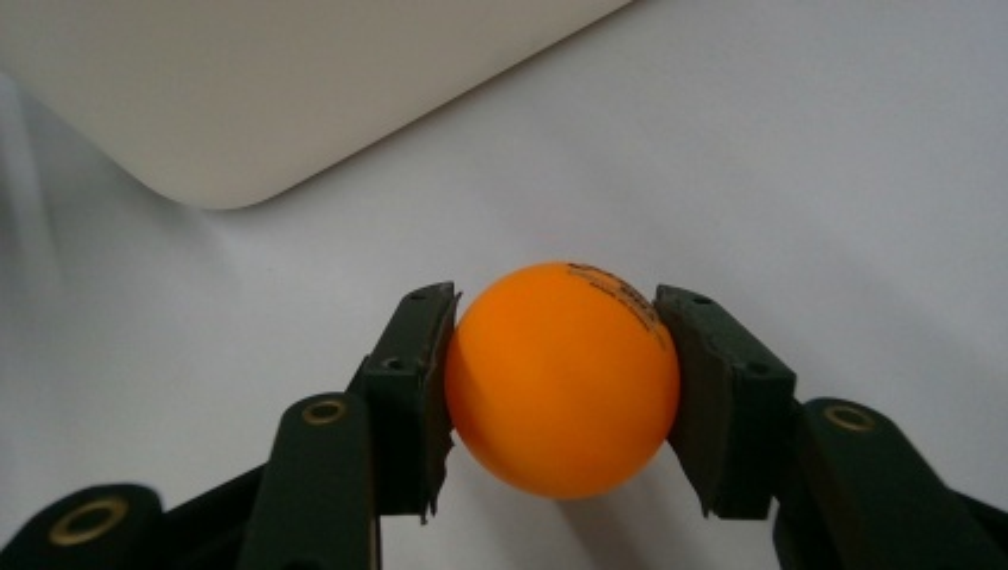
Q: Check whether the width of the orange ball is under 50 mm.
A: Yes
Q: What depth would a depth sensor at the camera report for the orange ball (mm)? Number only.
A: 66
